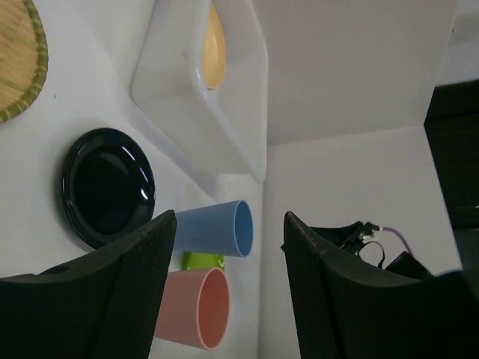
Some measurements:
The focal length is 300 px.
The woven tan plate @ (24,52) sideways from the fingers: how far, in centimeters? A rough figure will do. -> left by 19
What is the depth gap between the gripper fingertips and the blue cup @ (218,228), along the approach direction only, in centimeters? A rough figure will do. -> 13
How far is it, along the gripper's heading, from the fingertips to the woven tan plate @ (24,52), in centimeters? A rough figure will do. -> 18
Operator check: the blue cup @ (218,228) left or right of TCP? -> left
